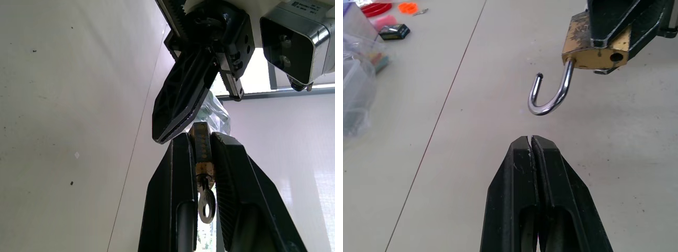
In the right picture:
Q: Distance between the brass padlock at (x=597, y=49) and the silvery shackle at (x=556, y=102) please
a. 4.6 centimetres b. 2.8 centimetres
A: b. 2.8 centimetres
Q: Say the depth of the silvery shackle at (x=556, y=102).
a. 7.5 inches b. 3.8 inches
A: b. 3.8 inches
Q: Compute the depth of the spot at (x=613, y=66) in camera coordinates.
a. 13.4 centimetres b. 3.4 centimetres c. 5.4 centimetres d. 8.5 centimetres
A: d. 8.5 centimetres
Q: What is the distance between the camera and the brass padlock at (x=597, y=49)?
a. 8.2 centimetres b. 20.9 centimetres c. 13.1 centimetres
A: a. 8.2 centimetres
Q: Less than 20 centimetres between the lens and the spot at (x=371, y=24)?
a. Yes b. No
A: b. No
